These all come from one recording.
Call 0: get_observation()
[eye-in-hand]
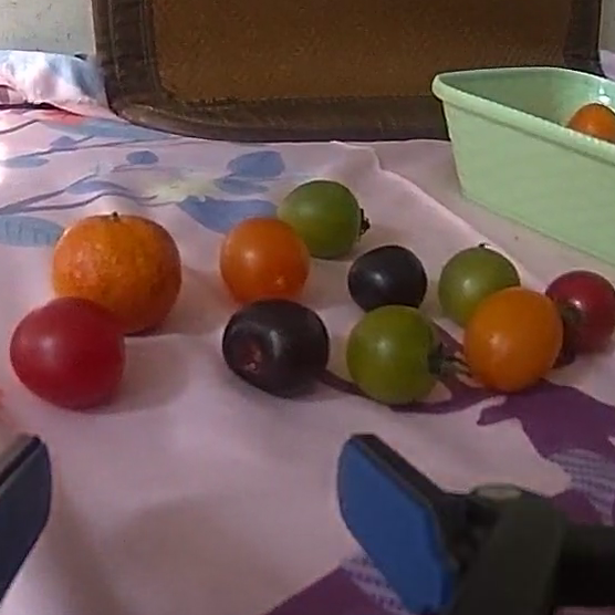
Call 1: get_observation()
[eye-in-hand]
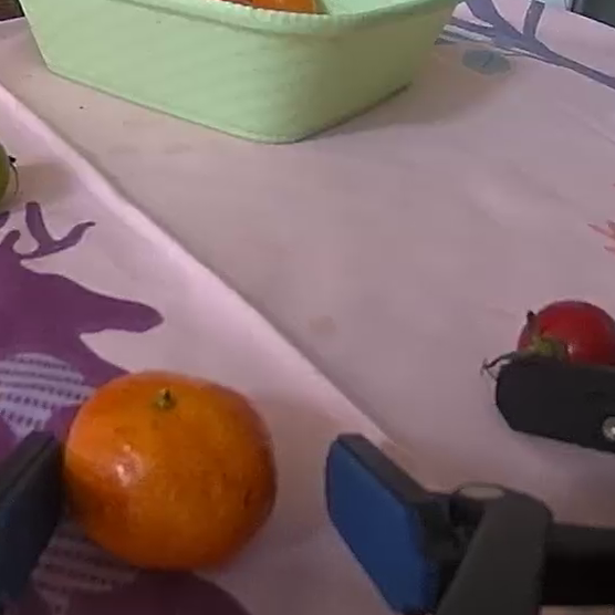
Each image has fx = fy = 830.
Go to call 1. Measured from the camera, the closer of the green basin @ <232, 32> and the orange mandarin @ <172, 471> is the orange mandarin.
